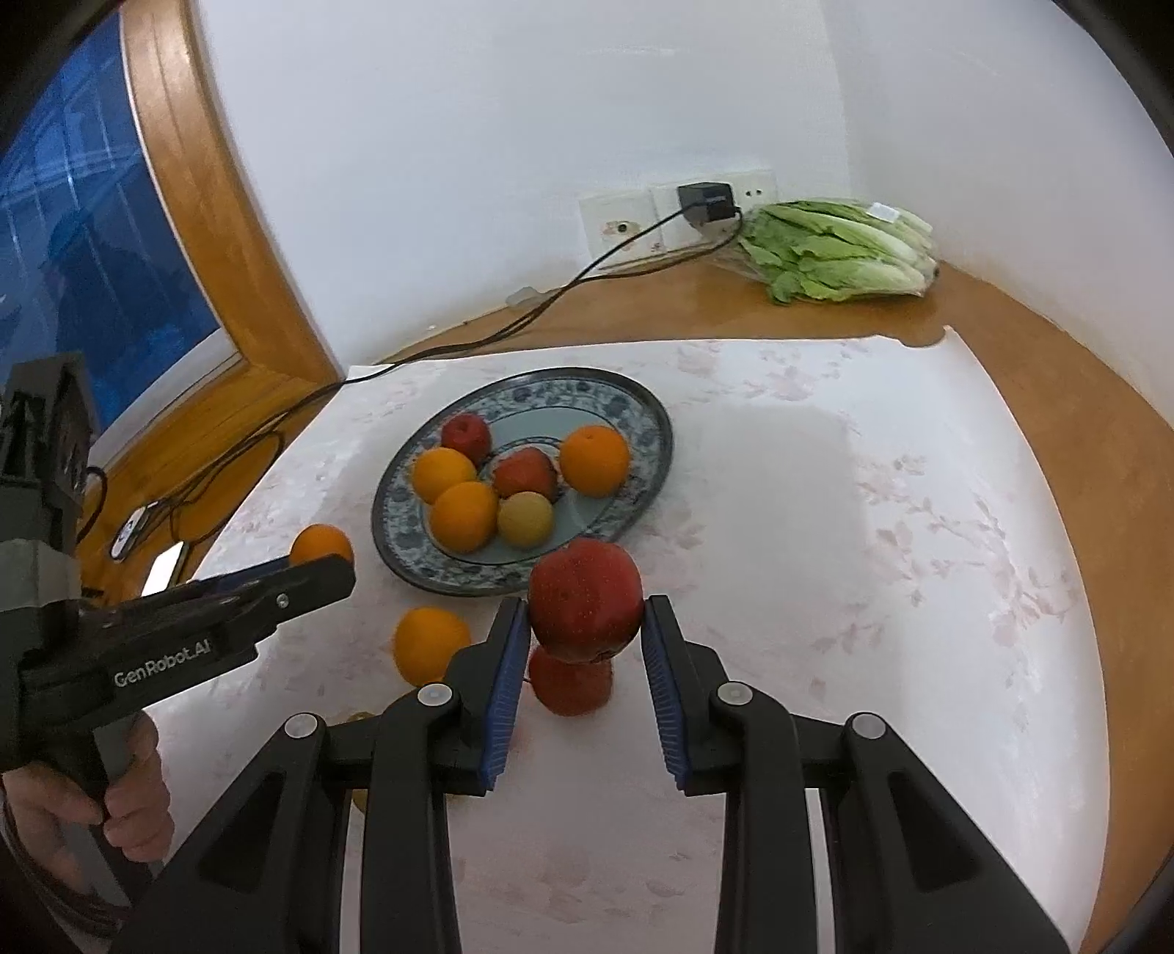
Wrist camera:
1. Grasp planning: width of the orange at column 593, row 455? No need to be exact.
Maybe 3 centimetres.
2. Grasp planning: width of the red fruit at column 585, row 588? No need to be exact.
Maybe 3 centimetres.
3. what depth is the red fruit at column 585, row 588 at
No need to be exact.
The red fruit at column 585, row 588 sits about 11 centimetres away.
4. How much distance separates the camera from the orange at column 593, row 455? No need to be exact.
Approximately 21 centimetres.
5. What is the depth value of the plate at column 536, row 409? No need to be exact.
About 30 centimetres from the camera.
